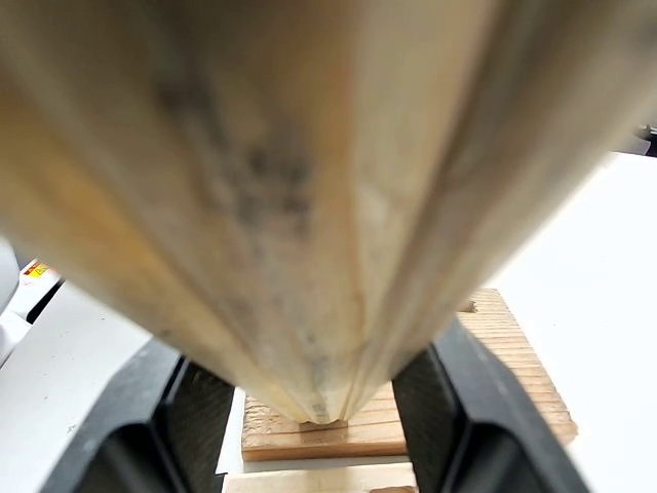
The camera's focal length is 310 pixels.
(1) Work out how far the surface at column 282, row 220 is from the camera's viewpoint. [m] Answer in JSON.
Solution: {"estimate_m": 0.042}
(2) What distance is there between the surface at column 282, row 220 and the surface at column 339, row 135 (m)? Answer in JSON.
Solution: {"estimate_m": 0.013}
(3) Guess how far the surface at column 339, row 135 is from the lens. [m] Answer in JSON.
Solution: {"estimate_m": 0.036}
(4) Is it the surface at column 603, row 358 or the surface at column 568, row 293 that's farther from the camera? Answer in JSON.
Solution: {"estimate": "surface at column 568, row 293"}
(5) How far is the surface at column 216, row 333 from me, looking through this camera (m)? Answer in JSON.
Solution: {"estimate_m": 0.059}
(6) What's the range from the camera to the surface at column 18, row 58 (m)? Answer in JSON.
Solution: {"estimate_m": 0.032}
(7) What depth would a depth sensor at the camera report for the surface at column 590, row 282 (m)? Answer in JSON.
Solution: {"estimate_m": 0.350}
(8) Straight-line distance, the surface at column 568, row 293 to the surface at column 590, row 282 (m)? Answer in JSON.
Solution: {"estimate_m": 0.040}
